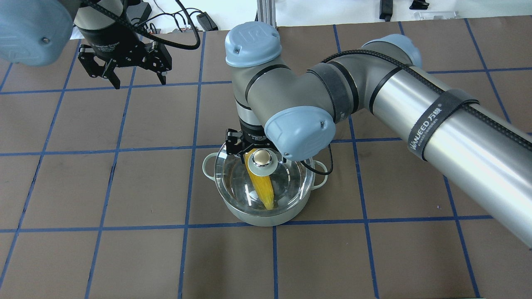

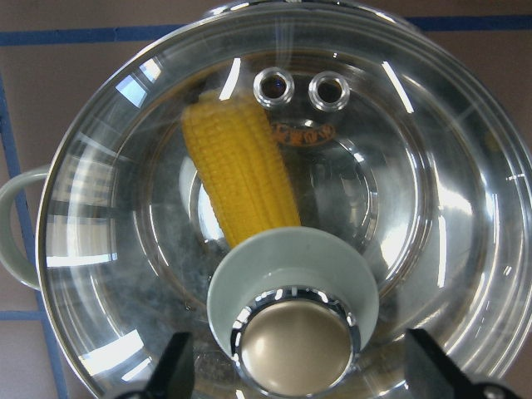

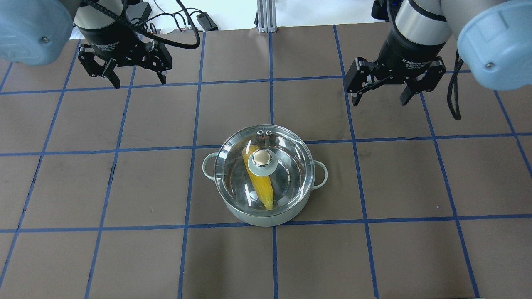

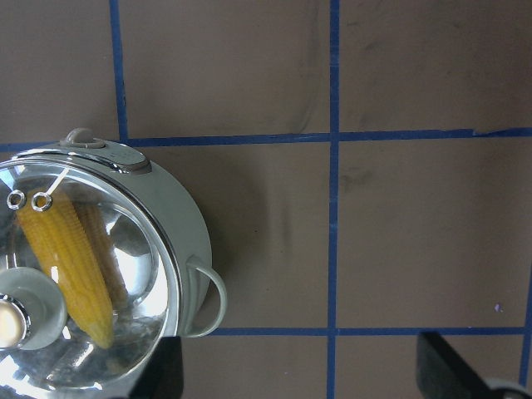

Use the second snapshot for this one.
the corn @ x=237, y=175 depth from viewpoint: 21.5 cm
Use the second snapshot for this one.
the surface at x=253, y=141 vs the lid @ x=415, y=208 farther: the lid @ x=415, y=208
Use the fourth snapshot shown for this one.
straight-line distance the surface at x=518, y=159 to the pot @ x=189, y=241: 36.9 cm
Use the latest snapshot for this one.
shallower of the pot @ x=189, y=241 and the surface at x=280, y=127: the pot @ x=189, y=241
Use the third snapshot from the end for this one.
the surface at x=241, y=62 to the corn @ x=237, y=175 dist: 6.1 cm
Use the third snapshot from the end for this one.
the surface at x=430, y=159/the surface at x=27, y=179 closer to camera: the surface at x=27, y=179
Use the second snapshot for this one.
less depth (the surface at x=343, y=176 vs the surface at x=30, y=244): the surface at x=343, y=176
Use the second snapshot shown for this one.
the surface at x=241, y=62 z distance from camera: 18.0 cm
